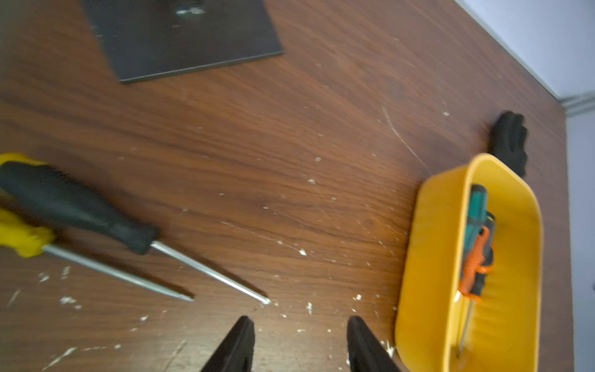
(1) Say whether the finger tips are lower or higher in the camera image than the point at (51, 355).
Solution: higher
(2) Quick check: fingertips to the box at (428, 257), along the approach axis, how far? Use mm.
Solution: 104 mm
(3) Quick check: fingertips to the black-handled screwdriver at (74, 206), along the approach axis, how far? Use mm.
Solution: 47 mm
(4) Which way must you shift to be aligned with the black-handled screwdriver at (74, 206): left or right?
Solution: left
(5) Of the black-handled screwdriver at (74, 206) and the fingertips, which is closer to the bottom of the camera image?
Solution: the fingertips
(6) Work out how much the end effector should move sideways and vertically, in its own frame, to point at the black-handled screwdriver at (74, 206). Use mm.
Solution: 133 mm to the left and 30 mm up
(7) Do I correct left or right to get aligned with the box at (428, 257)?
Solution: right
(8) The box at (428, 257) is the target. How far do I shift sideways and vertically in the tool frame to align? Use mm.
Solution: 133 mm to the right and 57 mm down
